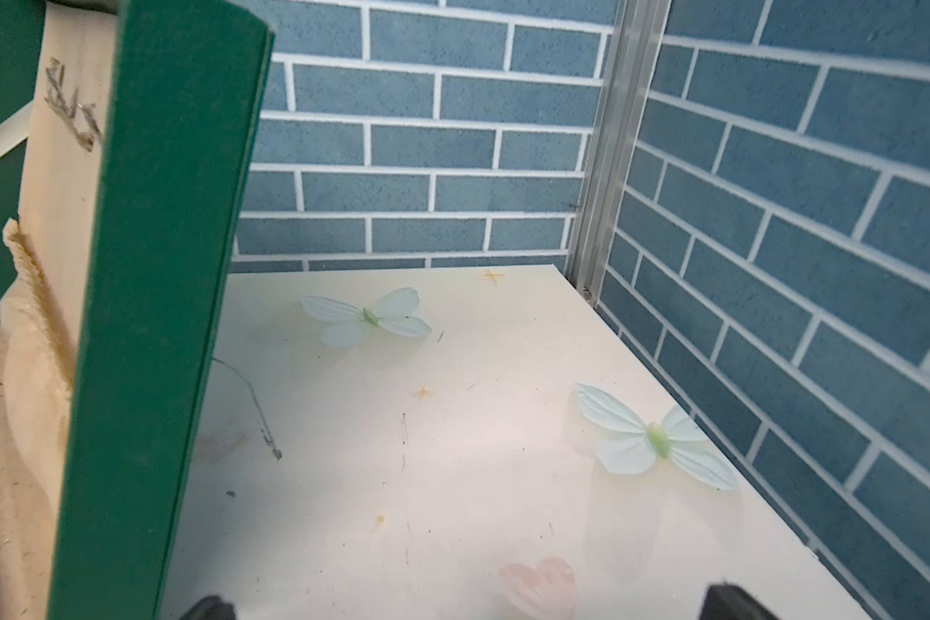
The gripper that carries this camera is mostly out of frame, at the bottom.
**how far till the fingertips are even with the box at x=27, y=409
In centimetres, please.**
9.9

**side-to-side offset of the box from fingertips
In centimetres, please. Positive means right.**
-17.6

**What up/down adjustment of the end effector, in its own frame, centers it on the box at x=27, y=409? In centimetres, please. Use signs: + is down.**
2.5

